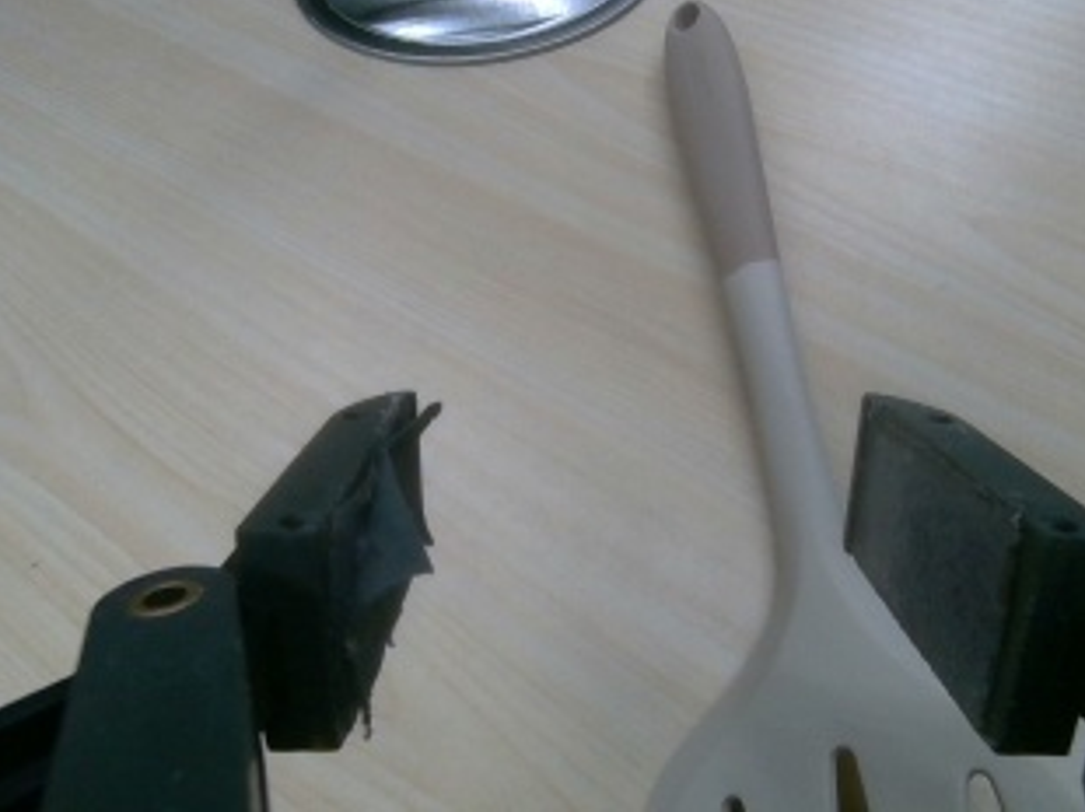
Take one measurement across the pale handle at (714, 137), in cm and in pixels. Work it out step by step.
Actual size: about 2.2 cm
Opposite edges: (682, 145), (754, 129)
Size in pixels = sqrt((754 - 682)^2 + (145 - 129)^2) = 74 px
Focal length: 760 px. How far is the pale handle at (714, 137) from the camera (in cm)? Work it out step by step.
Distance from the camera = focal length * actual size / size in pixels = 760 * 2.2 / 74 = 22.6 cm
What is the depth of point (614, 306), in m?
0.206
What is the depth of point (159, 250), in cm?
23.0
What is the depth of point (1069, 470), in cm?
17.2
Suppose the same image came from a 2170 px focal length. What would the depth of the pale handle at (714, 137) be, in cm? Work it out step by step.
Distance from the camera = focal length * actual size / size in pixels = 2170 * 2.2 / 74 = 64.5 cm
